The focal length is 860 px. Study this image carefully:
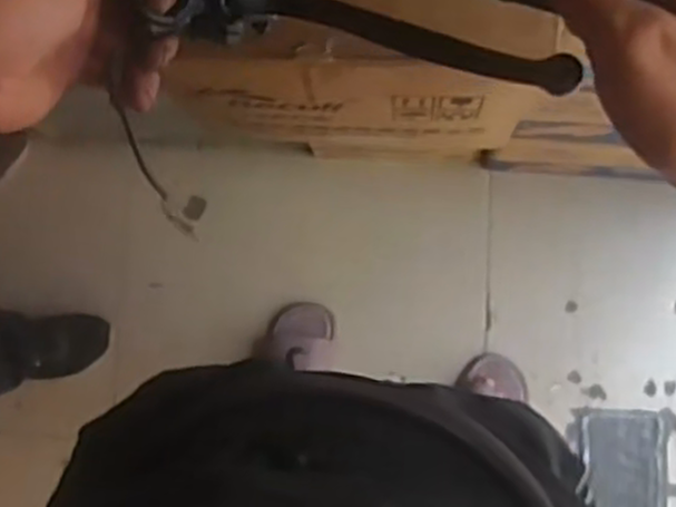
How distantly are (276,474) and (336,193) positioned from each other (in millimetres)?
1130

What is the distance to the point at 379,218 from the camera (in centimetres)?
144.2

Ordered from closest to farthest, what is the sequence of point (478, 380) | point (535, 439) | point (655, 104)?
point (655, 104), point (535, 439), point (478, 380)

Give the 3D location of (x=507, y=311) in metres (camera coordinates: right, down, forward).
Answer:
(0.267, 0.092, 1.389)

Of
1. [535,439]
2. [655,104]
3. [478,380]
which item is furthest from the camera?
[478,380]

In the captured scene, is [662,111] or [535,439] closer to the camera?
[662,111]

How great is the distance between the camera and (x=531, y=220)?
4.490ft

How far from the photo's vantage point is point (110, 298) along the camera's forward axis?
142.9cm

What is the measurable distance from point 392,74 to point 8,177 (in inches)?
42.30

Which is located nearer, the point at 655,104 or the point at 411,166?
the point at 655,104

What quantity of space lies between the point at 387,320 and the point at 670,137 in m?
1.159

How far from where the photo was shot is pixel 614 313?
4.447ft

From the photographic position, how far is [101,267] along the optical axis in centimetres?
142.3

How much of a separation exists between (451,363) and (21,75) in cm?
113.5

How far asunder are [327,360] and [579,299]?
0.405 m

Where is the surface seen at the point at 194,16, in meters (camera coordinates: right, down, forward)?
(-0.069, -0.114, 0.408)

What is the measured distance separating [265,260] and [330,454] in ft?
3.693

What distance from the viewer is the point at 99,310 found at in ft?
4.664

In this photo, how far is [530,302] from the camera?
4.563ft

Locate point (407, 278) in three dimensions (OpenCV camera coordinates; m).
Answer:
(0.113, 0.040, 1.440)

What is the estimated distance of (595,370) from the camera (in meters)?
1.371

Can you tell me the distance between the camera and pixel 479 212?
1.391 meters

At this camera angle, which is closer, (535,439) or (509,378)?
(535,439)
